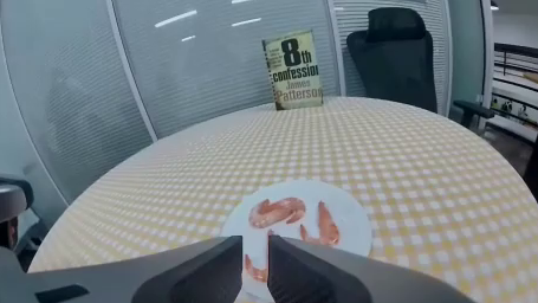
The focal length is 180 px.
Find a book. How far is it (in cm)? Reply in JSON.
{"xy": [292, 70], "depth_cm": 56.3}
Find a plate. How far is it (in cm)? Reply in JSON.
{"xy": [351, 229], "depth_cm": 15.4}
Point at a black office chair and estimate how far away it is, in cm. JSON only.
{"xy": [391, 51], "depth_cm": 72.5}
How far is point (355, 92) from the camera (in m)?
0.920
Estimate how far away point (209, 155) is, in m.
0.424
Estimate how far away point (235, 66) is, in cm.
84.1
